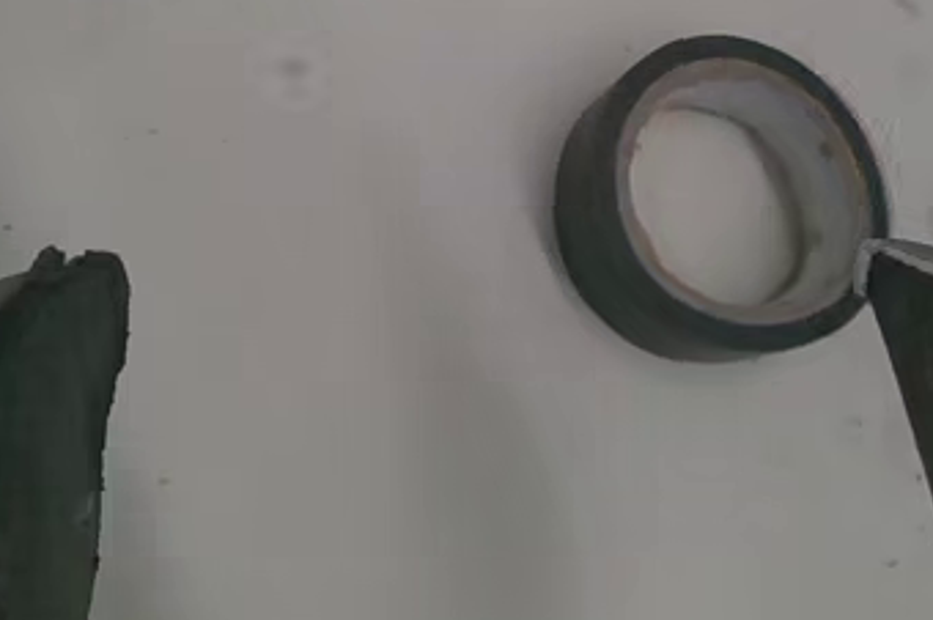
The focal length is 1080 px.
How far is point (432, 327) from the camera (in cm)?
16.4
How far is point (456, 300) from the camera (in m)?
0.167
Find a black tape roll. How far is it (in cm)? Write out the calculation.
Pixel: (745, 80)
Opposite edges: (557, 238), (874, 159)
Span in pixels = √((874 − 557)² + (238 − 159)²) = 327 px
Actual span ≈ 5.6 cm
Depth = focal length × actual span / span in pixels = 1080 × 5.6 / 327 = 18.5 cm
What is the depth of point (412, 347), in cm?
16.2
